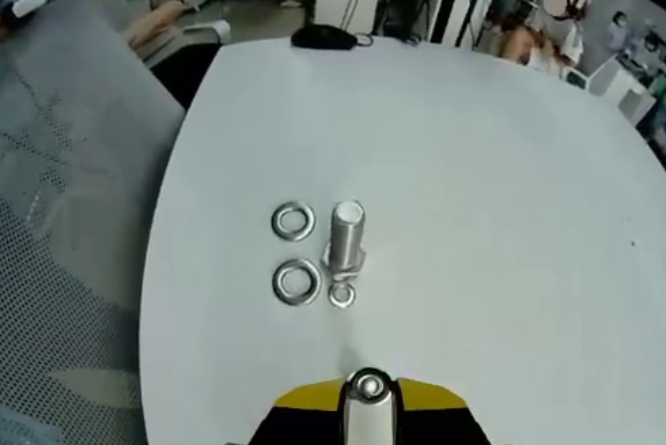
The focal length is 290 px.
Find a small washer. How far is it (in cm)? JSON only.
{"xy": [292, 236], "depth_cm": 22.3}
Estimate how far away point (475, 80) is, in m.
0.393
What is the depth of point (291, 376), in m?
0.179
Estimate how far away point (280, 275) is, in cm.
20.7
